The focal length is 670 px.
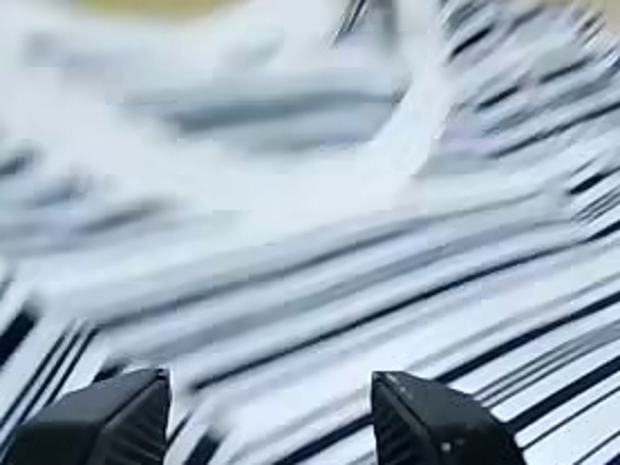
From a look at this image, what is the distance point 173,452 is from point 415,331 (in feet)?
0.216

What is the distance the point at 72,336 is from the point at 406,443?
64mm

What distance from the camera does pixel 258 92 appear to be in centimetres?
17.9

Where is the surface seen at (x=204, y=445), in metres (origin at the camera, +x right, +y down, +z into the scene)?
(-0.019, 0.038, 0.116)

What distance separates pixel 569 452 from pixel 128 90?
0.130 m

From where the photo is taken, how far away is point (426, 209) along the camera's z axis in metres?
0.183

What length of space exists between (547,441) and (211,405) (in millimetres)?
82

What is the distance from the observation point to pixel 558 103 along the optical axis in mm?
243

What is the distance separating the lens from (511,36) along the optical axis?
0.250 metres

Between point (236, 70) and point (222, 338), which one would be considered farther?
point (236, 70)

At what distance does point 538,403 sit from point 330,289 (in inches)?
2.27

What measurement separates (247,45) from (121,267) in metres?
0.083

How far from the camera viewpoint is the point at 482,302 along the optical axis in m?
0.171

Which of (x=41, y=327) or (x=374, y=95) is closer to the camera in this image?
(x=41, y=327)

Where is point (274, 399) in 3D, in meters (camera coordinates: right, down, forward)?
(-0.007, 0.032, 0.128)

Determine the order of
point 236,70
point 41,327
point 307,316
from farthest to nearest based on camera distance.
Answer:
1. point 236,70
2. point 307,316
3. point 41,327

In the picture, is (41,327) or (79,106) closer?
(41,327)

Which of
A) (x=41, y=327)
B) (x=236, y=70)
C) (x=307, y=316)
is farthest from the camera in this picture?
(x=236, y=70)

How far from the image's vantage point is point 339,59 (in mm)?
203

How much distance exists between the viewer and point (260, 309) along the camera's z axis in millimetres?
139

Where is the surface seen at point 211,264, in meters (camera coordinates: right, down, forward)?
(-0.020, 0.007, 0.139)

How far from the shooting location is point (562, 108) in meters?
0.242

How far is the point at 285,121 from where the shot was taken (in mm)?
177
